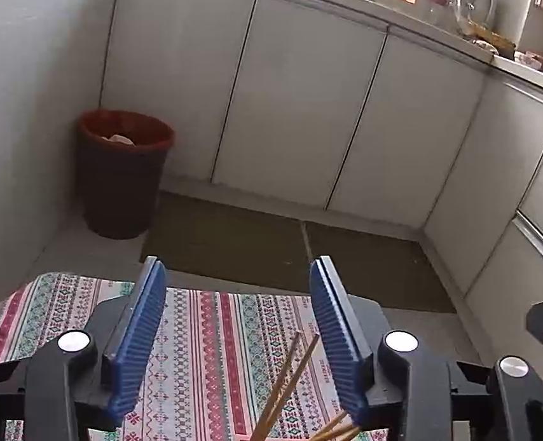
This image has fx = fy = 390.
What's the range from the camera to pixel (388, 306)?
112.6 cm.
Let me know the depth of pixel (274, 215).
136.8 cm.
In three-dimensional space, how far apart are pixel (270, 32) and pixel (274, 215)?
62.0 cm.
What's the z-distance of pixel (216, 129) from the camera?
116.2 cm.
Given pixel (347, 198) and pixel (270, 32), return the one farther from the camera.
Pixel (347, 198).
Find the depth of pixel (474, 232).
111.4 cm.
